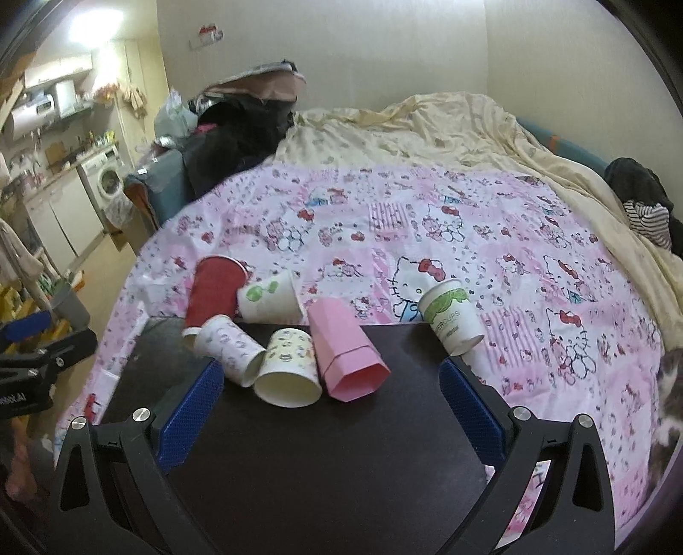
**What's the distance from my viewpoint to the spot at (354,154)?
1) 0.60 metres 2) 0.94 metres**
2) 0.94 metres

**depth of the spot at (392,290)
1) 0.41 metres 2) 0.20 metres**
1) 0.41 metres

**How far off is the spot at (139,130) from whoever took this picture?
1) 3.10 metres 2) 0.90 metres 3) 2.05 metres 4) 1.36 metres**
3) 2.05 metres

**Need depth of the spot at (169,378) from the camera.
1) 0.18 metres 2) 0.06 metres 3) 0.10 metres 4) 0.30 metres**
4) 0.30 metres

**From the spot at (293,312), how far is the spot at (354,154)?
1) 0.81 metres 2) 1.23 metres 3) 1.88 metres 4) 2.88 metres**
1) 0.81 metres

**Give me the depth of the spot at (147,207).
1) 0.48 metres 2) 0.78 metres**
1) 0.48 metres

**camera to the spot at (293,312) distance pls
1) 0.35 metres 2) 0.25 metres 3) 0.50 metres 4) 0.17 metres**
1) 0.35 metres

